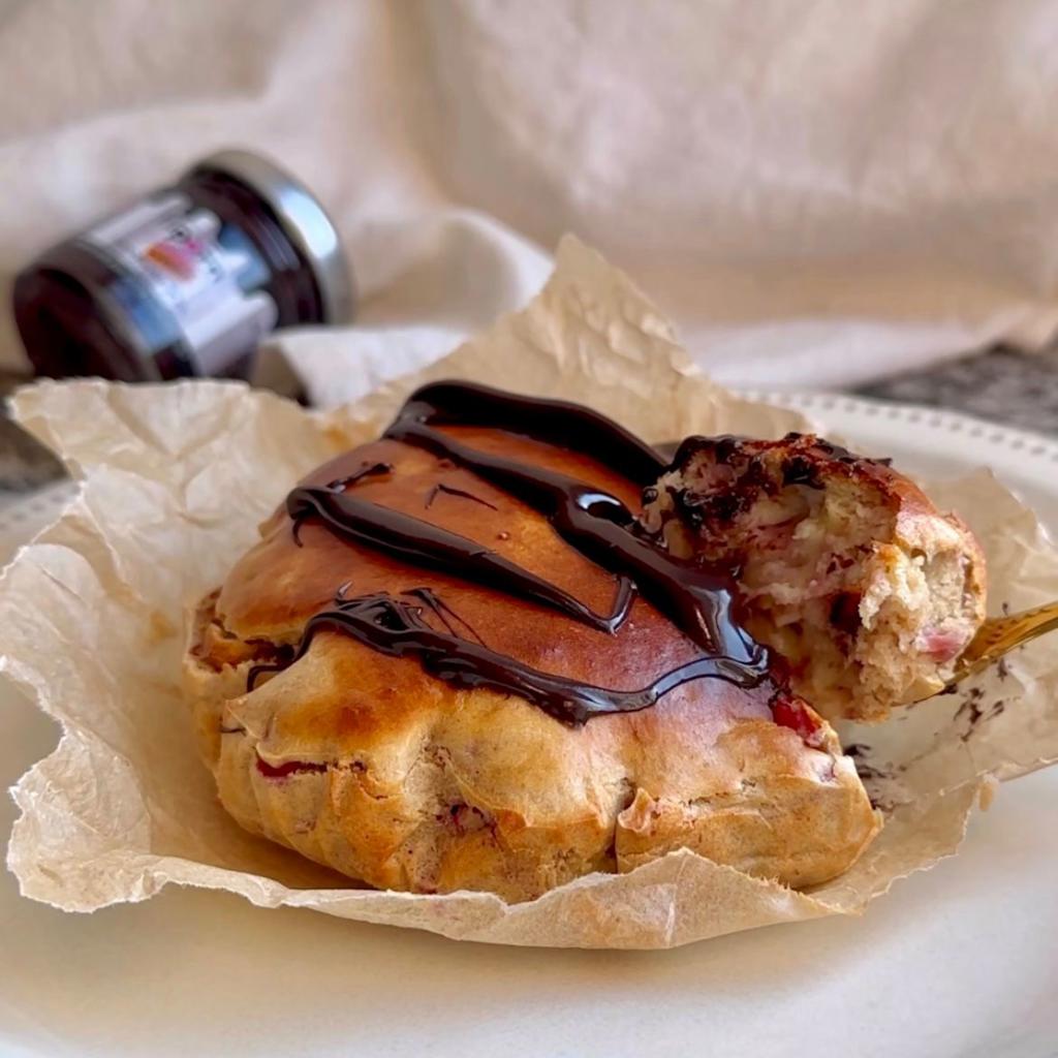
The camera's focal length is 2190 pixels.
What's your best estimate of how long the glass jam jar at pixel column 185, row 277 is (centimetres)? 6.6 centimetres
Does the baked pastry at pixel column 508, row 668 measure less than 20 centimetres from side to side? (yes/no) yes
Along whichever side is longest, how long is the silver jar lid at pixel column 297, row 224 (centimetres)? 4.0 centimetres
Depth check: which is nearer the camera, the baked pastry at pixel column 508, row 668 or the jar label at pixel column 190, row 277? the baked pastry
